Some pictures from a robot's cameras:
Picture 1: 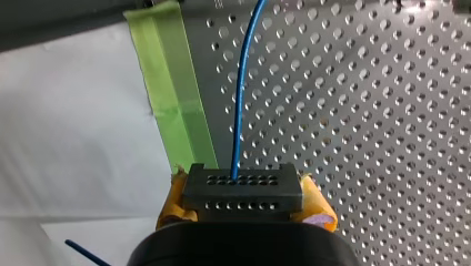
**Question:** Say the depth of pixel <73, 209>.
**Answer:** about 39.9 centimeters

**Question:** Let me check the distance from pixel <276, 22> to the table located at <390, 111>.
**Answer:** about 14.0 centimeters

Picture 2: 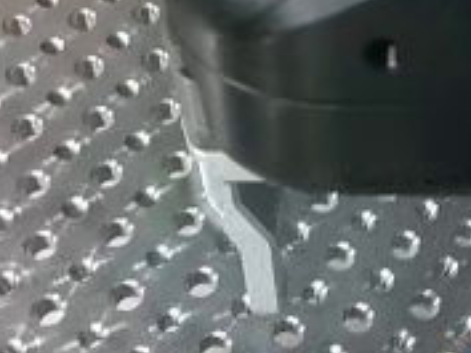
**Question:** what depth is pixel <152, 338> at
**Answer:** about 21.8 centimeters

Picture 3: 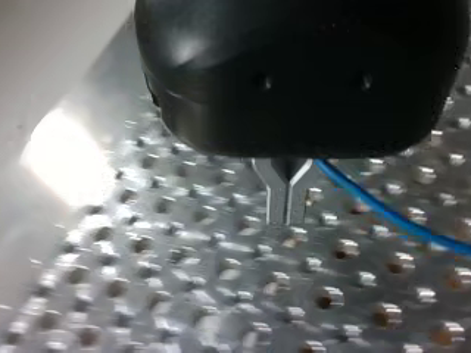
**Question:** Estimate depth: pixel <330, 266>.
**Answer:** about 16.5 centimeters

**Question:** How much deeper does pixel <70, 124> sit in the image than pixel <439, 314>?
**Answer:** about 9.5 centimeters

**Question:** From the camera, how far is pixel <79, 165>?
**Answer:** about 22.4 centimeters

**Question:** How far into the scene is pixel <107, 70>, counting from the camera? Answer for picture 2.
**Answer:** about 26.8 centimeters

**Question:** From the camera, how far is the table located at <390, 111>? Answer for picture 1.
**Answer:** about 32.5 centimeters

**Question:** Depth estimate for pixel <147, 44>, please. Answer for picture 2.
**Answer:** about 27.3 centimeters

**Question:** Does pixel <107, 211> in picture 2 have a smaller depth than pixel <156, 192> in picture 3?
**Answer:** nope

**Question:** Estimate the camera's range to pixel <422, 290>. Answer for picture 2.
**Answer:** about 22.4 centimeters

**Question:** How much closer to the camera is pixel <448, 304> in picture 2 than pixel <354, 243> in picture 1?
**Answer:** 15.9 centimeters

